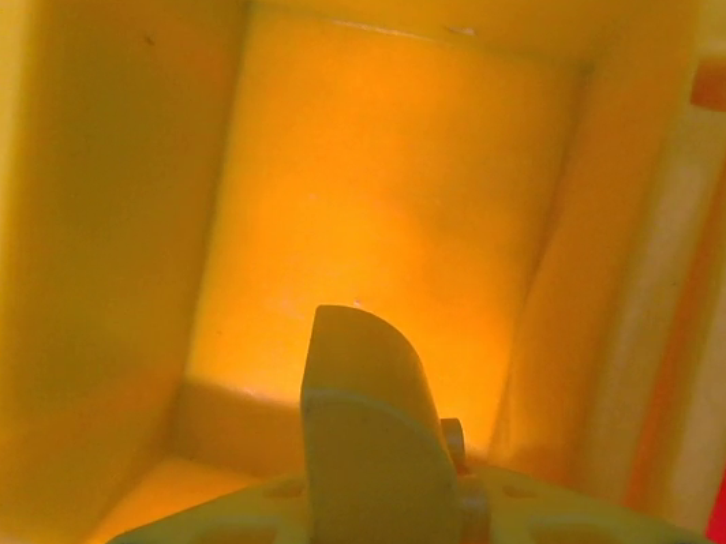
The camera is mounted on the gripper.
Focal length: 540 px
estimated depth of the spot at [234, 278] ... 17 cm.
the bin floor located at [365, 218] depth from viewpoint ... 16 cm.
the yellow lego located at [365, 450] observed depth ... 7 cm.
range to the spot at [216, 176] ... 16 cm.
d(the bin floor located at [365, 218], the yellow lego located at [365, 450]) ... 10 cm.
the spot at [220, 460] depth estimate ... 17 cm.
